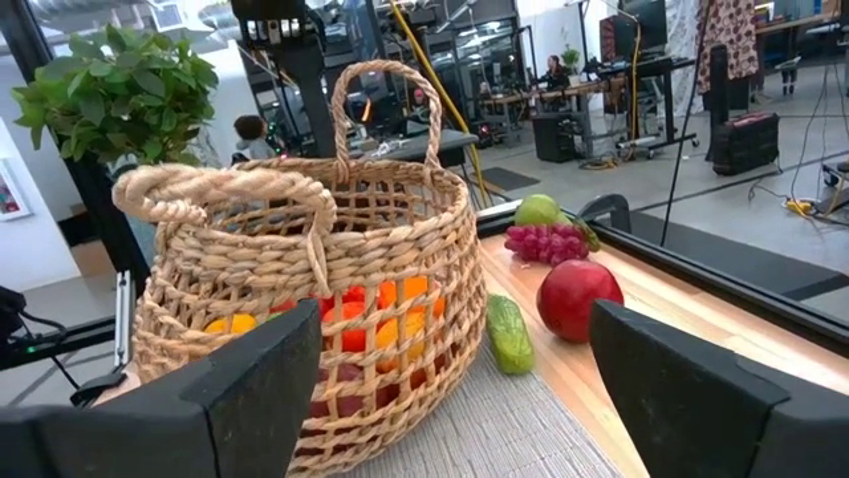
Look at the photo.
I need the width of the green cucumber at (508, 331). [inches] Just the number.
1.5
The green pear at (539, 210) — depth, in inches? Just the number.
26.1
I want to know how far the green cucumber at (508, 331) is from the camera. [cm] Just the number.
40.8
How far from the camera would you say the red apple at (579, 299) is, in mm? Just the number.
405
